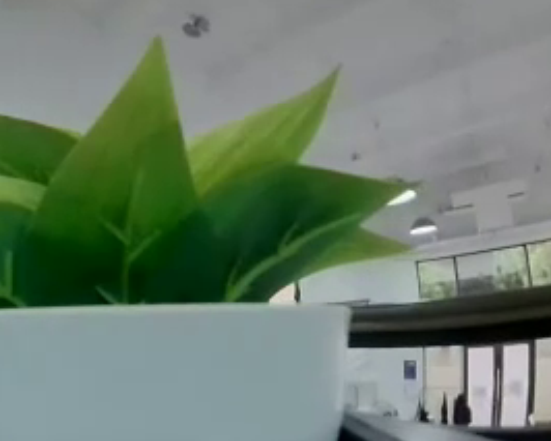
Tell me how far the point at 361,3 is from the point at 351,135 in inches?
92.41

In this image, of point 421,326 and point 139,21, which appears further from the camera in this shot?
point 139,21

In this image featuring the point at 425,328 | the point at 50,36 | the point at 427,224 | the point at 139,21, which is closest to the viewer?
the point at 425,328

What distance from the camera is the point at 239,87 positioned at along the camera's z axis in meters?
3.913

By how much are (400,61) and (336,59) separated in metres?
0.814

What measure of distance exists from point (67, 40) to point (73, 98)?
0.563 meters

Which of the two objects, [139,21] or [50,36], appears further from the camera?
[139,21]

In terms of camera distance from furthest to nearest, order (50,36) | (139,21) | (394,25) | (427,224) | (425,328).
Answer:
1. (427,224)
2. (394,25)
3. (139,21)
4. (50,36)
5. (425,328)

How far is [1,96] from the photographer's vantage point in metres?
1.658

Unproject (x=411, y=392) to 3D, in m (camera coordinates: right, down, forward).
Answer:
(3.445, 3.849, 7.033)

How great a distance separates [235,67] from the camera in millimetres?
3581

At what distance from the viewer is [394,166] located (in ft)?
20.289

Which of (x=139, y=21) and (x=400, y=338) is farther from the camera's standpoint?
(x=139, y=21)

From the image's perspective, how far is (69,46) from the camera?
216.7cm

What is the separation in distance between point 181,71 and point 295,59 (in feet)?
4.310

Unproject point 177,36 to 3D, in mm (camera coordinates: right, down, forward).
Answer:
(-871, -1922, 2924)

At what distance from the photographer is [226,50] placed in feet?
10.858

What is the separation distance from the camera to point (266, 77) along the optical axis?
3.852 meters

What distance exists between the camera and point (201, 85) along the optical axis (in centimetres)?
368.5

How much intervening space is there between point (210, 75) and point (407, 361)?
24.145 ft

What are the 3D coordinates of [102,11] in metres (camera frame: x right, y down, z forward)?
(-1.376, -1.974, 2.298)

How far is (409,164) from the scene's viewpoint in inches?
242.71

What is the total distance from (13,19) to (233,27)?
207.1cm
